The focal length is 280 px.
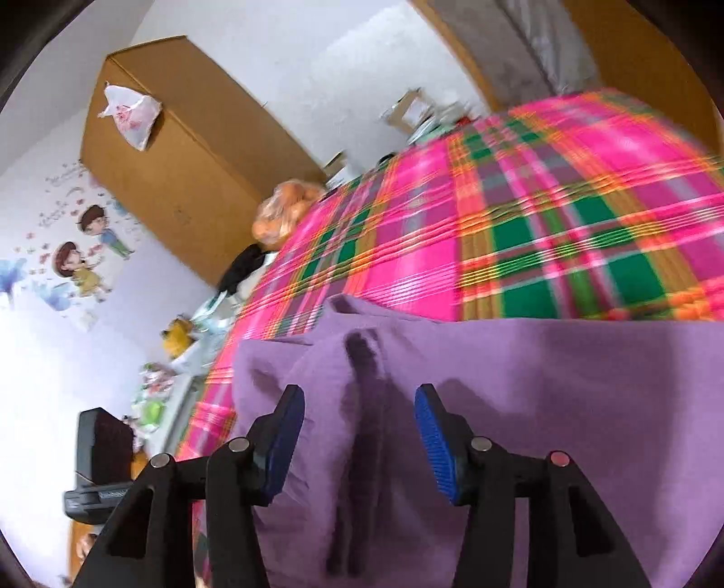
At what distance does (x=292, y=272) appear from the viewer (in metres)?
0.438

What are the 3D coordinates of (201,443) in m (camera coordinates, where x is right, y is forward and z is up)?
(-0.213, 0.304, -0.171)

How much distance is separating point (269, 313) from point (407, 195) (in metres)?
0.259

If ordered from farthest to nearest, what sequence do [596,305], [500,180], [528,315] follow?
[500,180] > [528,315] > [596,305]

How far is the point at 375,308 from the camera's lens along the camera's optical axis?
0.214 meters

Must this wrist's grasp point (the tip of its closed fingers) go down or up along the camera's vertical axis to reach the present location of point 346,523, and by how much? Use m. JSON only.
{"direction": "down", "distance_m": 0.074}

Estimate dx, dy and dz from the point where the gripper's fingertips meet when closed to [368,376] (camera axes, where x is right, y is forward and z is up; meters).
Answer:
(0.005, 0.042, 0.000)

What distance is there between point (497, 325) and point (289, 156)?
143.2 centimetres

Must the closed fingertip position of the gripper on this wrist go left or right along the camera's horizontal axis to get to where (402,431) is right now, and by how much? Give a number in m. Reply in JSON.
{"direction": "right", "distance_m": 0.023}

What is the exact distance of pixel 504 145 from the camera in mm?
278

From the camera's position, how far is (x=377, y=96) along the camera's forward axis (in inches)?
40.28

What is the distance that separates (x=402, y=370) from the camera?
162 mm

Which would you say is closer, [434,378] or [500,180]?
[434,378]

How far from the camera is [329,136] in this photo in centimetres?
125.6

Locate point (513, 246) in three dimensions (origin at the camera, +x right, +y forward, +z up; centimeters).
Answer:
(11.5, 17.9, 5.3)

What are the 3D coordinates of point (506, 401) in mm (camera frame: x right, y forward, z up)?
(69, 112, -39)

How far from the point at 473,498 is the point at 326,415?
11.2 cm

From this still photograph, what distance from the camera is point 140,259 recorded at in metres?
1.242

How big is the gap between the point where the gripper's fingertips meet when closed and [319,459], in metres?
0.054

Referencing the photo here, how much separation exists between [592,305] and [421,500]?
13.8 cm

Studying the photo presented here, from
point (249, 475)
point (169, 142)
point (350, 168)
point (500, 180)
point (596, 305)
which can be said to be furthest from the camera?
point (350, 168)

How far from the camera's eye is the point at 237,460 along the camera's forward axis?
6.7 cm

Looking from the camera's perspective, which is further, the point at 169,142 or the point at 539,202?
the point at 169,142

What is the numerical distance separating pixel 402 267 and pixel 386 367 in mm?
117

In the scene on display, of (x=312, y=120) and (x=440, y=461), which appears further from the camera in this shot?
(x=312, y=120)

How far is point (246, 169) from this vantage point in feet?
3.248

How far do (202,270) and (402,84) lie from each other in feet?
4.889
